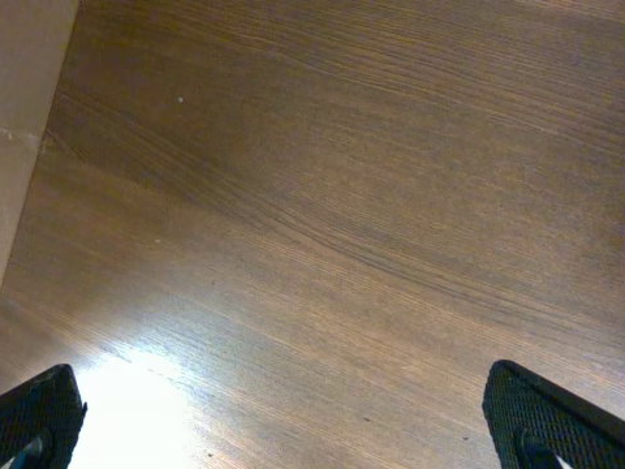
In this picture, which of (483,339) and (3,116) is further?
(3,116)

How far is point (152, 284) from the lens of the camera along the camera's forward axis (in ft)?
1.550

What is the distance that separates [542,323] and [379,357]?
5.83 inches

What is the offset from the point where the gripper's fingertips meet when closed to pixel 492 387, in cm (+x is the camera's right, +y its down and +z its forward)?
(4.7, 0.0, 0.1)

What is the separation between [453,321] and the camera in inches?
15.80

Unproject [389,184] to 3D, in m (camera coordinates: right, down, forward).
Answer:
(0.074, -0.048, 0.411)

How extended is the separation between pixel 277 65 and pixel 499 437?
411mm

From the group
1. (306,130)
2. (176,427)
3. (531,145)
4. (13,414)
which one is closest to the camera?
(13,414)

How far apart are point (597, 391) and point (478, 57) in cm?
31.2

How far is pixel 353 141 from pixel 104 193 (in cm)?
29.5

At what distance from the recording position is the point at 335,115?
422 mm

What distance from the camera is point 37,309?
1.679 feet

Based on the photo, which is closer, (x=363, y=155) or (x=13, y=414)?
(x=13, y=414)

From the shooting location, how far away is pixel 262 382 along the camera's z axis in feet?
1.465

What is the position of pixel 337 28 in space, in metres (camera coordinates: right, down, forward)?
(0.025, -0.204, 0.419)

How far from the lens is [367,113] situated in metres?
0.415

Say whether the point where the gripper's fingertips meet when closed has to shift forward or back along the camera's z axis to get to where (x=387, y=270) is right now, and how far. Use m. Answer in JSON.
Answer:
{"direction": "forward", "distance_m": 0.319}

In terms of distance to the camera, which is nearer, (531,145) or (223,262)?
(531,145)

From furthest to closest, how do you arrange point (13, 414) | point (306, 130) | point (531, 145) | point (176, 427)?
1. point (176, 427)
2. point (306, 130)
3. point (531, 145)
4. point (13, 414)

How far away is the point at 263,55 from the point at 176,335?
12.54 inches

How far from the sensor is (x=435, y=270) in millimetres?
404

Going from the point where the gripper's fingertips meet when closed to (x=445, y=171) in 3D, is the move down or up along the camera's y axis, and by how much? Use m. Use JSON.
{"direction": "up", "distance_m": 0.093}

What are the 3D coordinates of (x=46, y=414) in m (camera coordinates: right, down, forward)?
(-0.052, 0.035, 0.079)

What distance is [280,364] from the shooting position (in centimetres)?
44.1

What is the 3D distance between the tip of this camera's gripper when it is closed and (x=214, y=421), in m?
0.418

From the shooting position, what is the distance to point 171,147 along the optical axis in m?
0.463

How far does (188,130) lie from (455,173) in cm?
28.1
